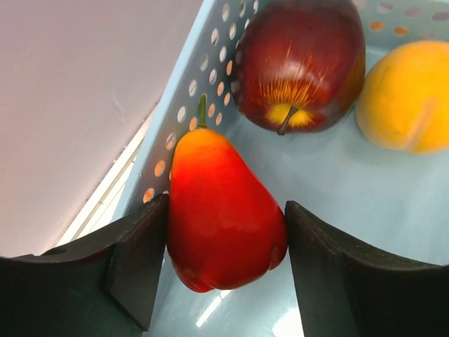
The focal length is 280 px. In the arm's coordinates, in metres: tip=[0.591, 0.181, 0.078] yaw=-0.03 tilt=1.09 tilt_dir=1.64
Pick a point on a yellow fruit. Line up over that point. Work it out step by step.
Yellow fruit: at (403, 102)
Where the gripper would land: (227, 205)
Error right in the picture ≈ 0.088 m
Error up in the picture ≈ 0.049 m
Picture right, in the arm's axes = (cos(yaw), sin(yaw)) = (cos(-0.03), sin(-0.03)) = (1.000, -0.030)
Picture up, in the arm's axes = (-sin(yaw), cos(yaw)) = (0.030, 1.000)
Move = error right × picture right + error up × picture up = 0.088 × (1.000, -0.030) + 0.049 × (0.030, 1.000) = (0.089, 0.046) m
Target = tip + move = (0.591, 0.181) + (0.089, 0.046) = (0.680, 0.227) m
Distance to move = √(0.089² + 0.046²) = 0.100 m
Lined up to begin with (within 0.02 m)? 0.100 ≥ 0.02, so no
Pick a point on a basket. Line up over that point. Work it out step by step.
Basket: at (377, 194)
Where the gripper would land: (227, 205)
Error right in the picture ≈ 0.091 m
Error up in the picture ≈ 0.011 m
Picture right, in the arm's axes = (cos(yaw), sin(yaw)) = (cos(-0.03), sin(-0.03)) = (1.000, -0.030)
Picture up, in the arm's axes = (-sin(yaw), cos(yaw)) = (0.030, 1.000)
Move = error right × picture right + error up × picture up = 0.091 × (1.000, -0.030) + 0.011 × (0.030, 1.000) = (0.091, 0.008) m
Target = tip + move = (0.591, 0.181) + (0.091, 0.008) = (0.682, 0.189) m
Distance to move = √(0.091² + 0.008²) = 0.091 m
Lined up to begin with (within 0.02 m)? 0.091 ≥ 0.02, so no
